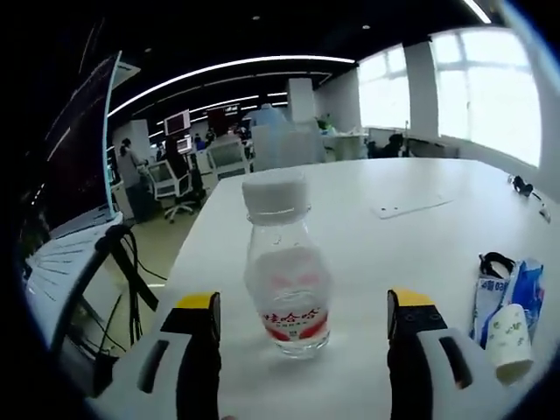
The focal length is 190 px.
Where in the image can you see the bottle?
(288,280)

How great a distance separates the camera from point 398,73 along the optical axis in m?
2.26

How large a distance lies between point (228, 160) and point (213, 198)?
1.57m

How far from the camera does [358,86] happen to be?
350.0 cm

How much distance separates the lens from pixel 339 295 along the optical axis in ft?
0.74

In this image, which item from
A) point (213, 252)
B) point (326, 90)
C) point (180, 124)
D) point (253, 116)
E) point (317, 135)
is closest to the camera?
point (213, 252)

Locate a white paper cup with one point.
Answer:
[507, 341]

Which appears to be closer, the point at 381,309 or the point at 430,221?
the point at 381,309

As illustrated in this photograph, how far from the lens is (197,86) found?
11.420ft

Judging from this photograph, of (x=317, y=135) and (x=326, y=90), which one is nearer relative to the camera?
(x=317, y=135)

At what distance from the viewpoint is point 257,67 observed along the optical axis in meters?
3.54

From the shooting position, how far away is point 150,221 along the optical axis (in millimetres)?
2463

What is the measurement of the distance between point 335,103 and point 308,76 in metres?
1.26

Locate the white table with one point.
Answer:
(420, 245)

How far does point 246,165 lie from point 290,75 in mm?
4199

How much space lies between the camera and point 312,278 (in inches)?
3.86

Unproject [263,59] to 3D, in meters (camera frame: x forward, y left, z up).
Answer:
(2.787, 0.709, 3.215)

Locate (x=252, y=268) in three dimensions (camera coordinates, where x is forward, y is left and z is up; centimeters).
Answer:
(9.4, 2.4, -2.8)

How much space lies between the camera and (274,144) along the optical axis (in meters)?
1.07

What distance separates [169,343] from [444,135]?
3.10 meters
